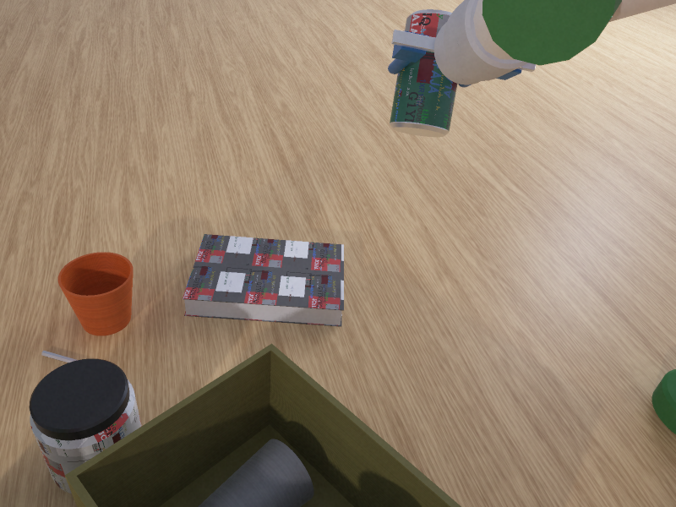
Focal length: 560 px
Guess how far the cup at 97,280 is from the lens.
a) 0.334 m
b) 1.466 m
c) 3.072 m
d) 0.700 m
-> d) 0.700 m
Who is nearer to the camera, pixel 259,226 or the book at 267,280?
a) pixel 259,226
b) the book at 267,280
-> b) the book at 267,280
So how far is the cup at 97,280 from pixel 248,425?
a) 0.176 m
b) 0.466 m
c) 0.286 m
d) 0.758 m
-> c) 0.286 m
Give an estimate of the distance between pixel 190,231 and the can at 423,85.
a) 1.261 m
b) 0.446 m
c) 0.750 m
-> b) 0.446 m
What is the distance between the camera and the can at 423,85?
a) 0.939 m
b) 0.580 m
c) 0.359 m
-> b) 0.580 m
